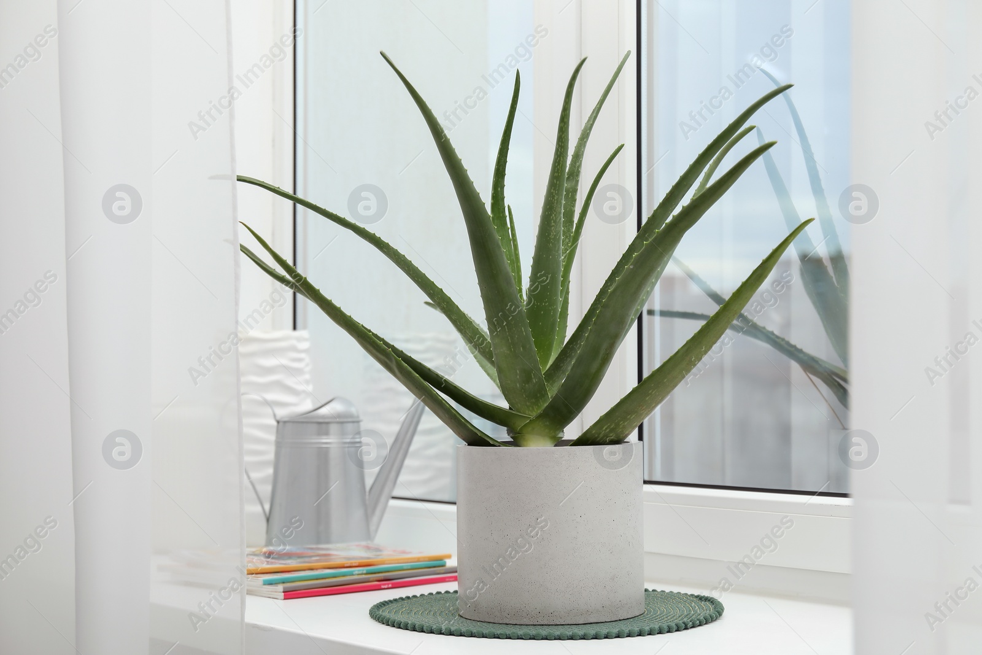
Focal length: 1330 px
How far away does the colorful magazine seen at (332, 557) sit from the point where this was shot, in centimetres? 162.6 cm
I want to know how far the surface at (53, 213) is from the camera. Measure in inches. 57.6 in
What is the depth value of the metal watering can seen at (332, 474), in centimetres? 170.6 cm
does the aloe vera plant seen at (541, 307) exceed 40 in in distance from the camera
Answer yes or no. yes
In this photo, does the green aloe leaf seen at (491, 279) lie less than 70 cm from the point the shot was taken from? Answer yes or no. no
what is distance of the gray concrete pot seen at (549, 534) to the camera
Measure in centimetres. 124.0 cm
